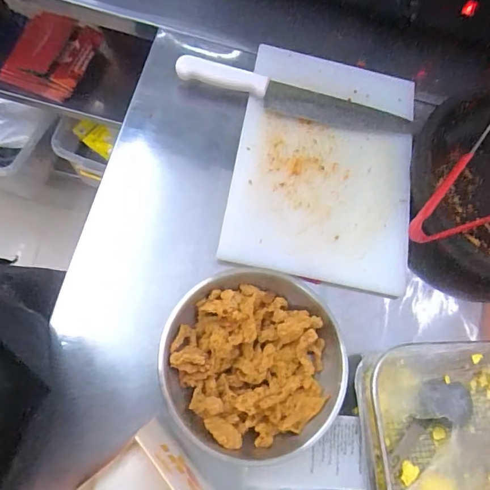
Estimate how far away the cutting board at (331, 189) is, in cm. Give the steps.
Edge pixels: (348, 65), (303, 277)
Actual span ≈ 30.9 cm
Apparent span = √((348 − 303)² + (277 − 65)²) = 217 px
Focal length ≈ 430 px
Depth = focal length × actual span ÷ apparent span = 430 × 30.9 ÷ 217 = 61.2 cm
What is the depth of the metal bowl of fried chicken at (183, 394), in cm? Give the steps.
Edge pixels: (252, 268), (252, 465)
Actual span ≈ 21.9 cm
Apparent span = 465 − 268 = 197 px
Depth = focal length × actual span ÷ apparent span = 430 × 21.9 ÷ 197 = 47.8 cm
